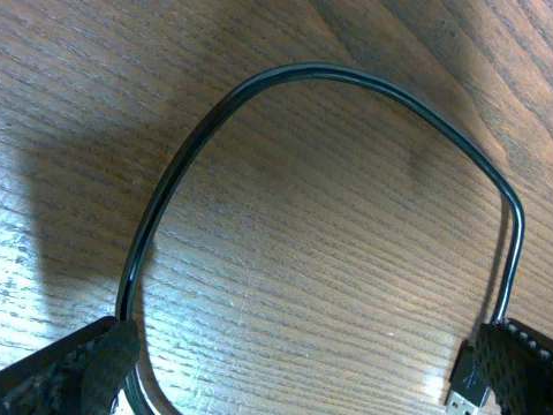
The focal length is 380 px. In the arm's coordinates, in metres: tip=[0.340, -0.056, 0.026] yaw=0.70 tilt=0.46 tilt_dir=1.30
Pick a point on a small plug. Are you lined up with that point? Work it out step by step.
Small plug: at (469, 390)
Where the gripper would land: (266, 286)
Gap right in the image: about 0.090 m
Gap up in the image: about -0.060 m
Image right, in the arm's axes = (cos(yaw), sin(yaw)) = (cos(0.70), sin(0.70)) = (0.765, 0.644)
Image up, in the arm's axes = (-sin(yaw), cos(yaw)) = (-0.644, 0.765)
Move = gap right * image right + gap up * image up = 0.090 * (0.765, 0.644) + (-0.060) * (-0.644, 0.765) = (0.107, 0.012) m
Goal = tip + move = (0.340, -0.056) + (0.107, 0.012) = (0.447, -0.044) m
Length of the move = sqrt(0.107^2 + 0.012^2) = 0.108 m
Lined up (within 0.02 m)? 0.108 >= 0.02, so no
